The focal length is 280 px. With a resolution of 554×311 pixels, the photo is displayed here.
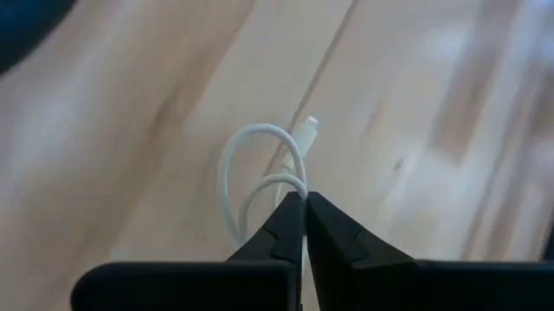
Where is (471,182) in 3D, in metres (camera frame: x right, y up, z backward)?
(0.139, -0.018, -0.201)

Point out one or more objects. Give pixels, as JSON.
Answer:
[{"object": "cable", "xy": [251, 177]}]

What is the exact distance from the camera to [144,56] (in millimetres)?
111

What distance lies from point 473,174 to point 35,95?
0.25 m

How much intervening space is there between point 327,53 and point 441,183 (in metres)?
0.12

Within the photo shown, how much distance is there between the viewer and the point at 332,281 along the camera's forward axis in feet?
0.23

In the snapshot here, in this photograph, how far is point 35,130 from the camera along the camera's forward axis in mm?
97

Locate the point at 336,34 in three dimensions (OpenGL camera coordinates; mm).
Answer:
(30, 65, -147)

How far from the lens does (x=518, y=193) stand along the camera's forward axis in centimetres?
22.9

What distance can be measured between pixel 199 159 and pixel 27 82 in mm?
64

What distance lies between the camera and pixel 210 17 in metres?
0.12

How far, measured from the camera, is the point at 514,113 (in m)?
0.22

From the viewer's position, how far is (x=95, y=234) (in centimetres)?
10.6

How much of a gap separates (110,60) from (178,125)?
1.36 inches

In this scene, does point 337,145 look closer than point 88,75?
No

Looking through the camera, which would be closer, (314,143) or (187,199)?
(187,199)

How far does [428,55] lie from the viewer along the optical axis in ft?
0.58

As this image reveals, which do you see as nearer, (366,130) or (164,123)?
(164,123)
